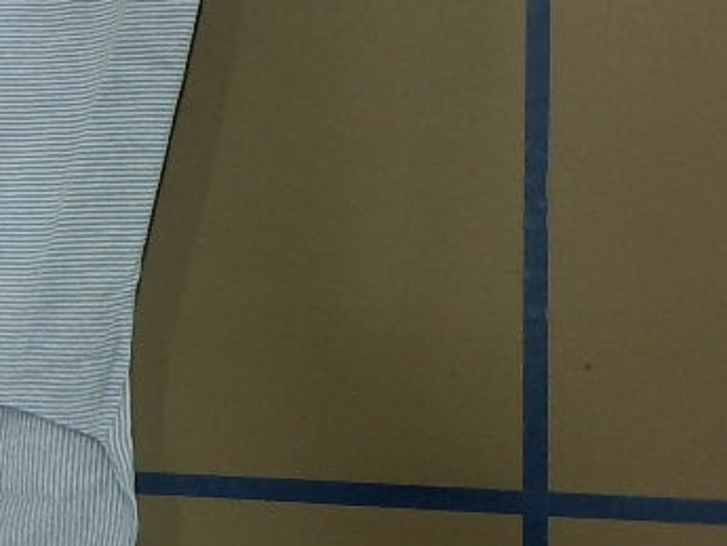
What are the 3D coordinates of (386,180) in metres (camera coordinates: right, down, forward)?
(0.010, -0.041, 0.426)

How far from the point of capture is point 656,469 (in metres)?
0.417

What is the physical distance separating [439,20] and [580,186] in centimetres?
9.4

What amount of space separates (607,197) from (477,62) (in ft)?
0.261

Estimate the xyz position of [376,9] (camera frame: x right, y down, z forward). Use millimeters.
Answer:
(6, -117, 428)

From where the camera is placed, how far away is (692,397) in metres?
0.417

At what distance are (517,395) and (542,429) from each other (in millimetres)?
17

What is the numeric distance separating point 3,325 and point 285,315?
0.128 metres

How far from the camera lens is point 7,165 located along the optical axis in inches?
17.09

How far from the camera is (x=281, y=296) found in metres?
0.429

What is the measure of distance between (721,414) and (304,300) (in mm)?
176

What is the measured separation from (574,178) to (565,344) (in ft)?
0.230

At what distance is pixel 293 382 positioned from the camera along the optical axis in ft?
1.402

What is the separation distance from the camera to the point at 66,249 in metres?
0.421

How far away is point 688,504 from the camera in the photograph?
41.7 cm

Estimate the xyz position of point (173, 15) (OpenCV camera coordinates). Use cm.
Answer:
(-8.3, -11.4, 41.9)

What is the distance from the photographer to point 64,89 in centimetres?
43.1

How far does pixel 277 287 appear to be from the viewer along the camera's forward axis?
1.407ft
